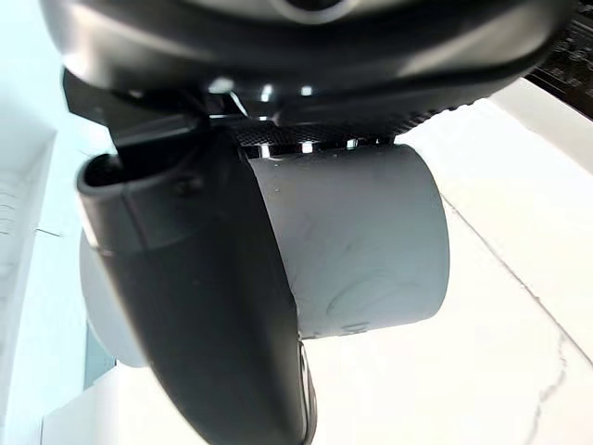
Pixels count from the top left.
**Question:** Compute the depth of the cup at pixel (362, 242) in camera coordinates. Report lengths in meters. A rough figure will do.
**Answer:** 0.08 meters

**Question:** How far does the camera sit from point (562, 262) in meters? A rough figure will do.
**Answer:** 0.45 meters

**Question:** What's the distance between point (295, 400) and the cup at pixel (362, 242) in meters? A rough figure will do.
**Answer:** 0.05 meters

